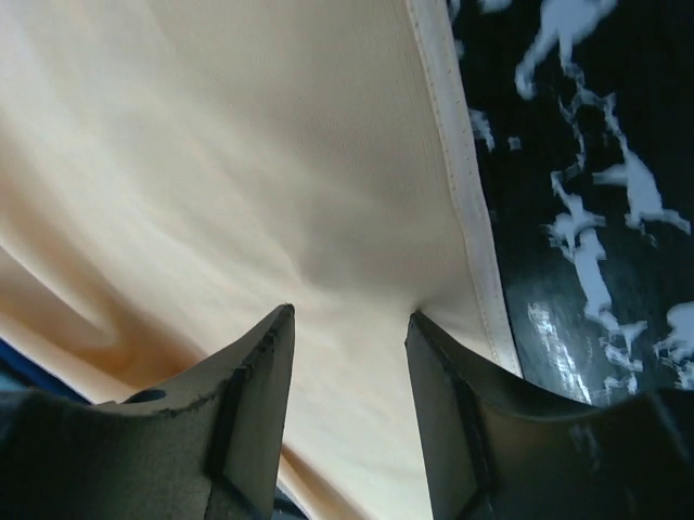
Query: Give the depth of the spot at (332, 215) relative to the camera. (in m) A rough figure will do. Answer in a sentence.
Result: From where the picture was taken, the spot at (332, 215) is about 0.13 m away.
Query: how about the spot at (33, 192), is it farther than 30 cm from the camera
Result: no
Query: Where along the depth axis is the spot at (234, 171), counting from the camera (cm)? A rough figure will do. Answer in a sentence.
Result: The distance from the camera to the spot at (234, 171) is 14 cm.
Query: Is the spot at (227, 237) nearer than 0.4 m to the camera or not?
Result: yes
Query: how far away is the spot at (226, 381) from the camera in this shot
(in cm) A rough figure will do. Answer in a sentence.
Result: Measured from the camera, the spot at (226, 381) is 8 cm away.
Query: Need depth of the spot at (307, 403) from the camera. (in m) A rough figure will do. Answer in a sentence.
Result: The distance between the lens and the spot at (307, 403) is 0.24 m.
